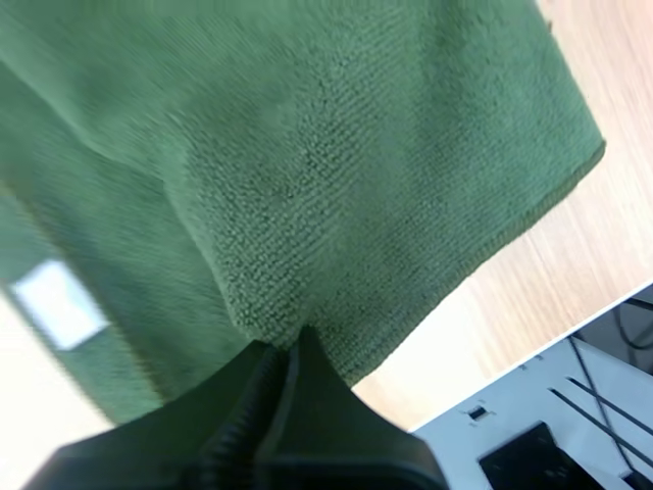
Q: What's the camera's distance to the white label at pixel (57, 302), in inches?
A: Approximately 6.8 inches.
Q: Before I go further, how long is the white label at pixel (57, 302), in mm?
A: Approximately 37 millimeters.
